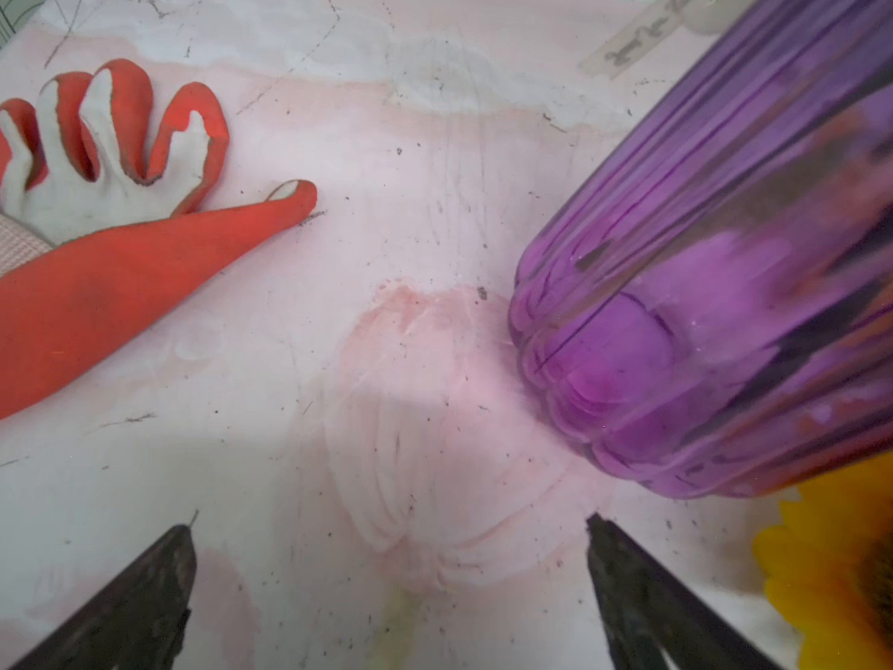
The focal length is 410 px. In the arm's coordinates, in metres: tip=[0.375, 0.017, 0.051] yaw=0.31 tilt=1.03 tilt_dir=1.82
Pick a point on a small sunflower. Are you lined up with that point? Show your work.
Small sunflower: at (868, 559)
Where the gripper would land if lowered vertically: (379, 557)
Gap right in the picture ≈ 0.136 m
Gap up in the picture ≈ -0.002 m
Picture right, in the arm's axes = (cos(yaw), sin(yaw)) = (cos(0.31), sin(0.31)) = (0.952, 0.305)
Picture up, in the arm's axes = (-sin(yaw), cos(yaw)) = (-0.305, 0.952)
Move = gap right × picture right + gap up × picture up = 0.136 × (0.952, 0.305) + (-0.002) × (-0.305, 0.952) = (0.130, 0.040) m
Target = tip + move = (0.375, 0.017) + (0.130, 0.040) = (0.505, 0.057) m
Distance to move = √(0.130² + 0.040²) = 0.136 m
Lined up (within 0.02 m)? 0.136 ≥ 0.02, so no
